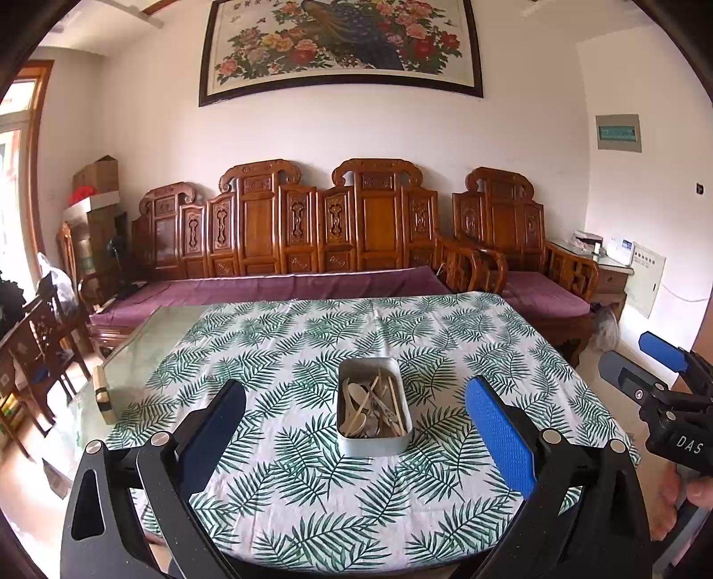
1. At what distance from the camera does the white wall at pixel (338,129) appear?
approx. 135 cm
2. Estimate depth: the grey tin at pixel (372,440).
approx. 38 cm
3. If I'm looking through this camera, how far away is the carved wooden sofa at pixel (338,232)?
approx. 151 cm
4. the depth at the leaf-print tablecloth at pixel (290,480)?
approx. 35 cm
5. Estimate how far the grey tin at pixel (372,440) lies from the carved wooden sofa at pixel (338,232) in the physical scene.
approx. 129 cm
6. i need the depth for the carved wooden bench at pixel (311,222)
approx. 149 cm
